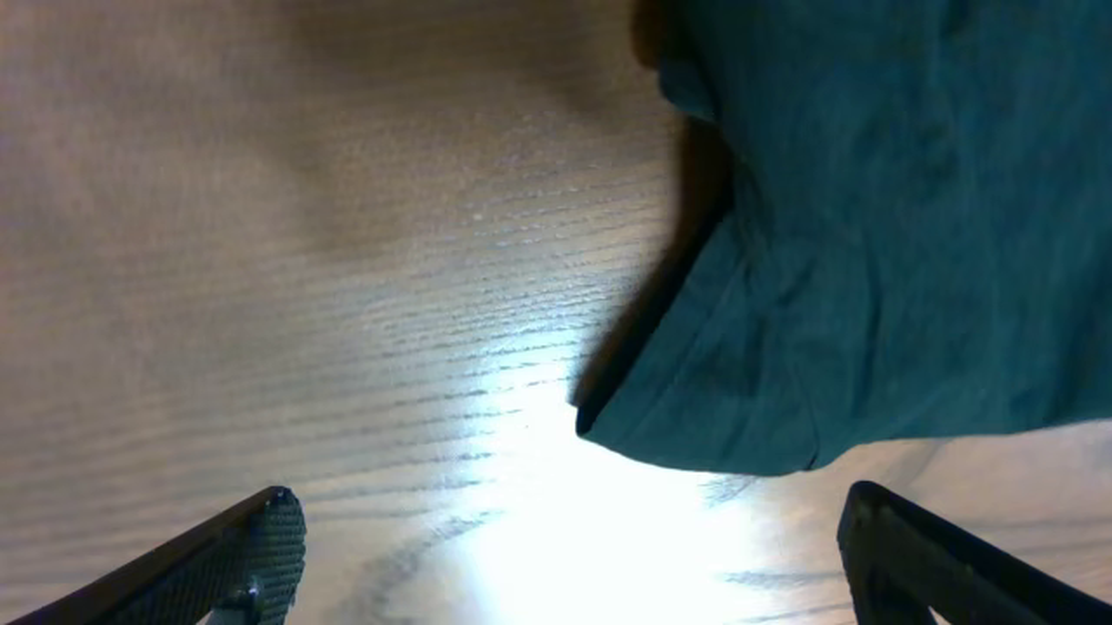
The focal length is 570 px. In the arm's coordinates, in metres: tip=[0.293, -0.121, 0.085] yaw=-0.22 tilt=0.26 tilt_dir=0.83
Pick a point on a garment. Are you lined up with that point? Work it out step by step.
Garment: at (886, 313)
Spot straight below the gripper: (519, 349)
Gap right in the image ≈ 0.116 m
Gap up in the image ≈ 0.015 m
Image right, in the arm's axes = (cos(yaw), sin(yaw)) = (cos(-0.22), sin(-0.22)) = (0.976, -0.218)
Image up, in the arm's axes = (-sin(yaw), cos(yaw)) = (0.218, 0.976)
Move = gap right × image right + gap up × image up = 0.116 × (0.976, -0.218) + 0.015 × (0.218, 0.976) = (0.116, -0.011) m
Goal = tip + move = (0.293, -0.121) + (0.116, -0.011) = (0.409, -0.132) m
Distance to move = √(0.116² + (-0.011)²) = 0.117 m
Lined up (within 0.02 m)? 0.117 ≥ 0.02, so no
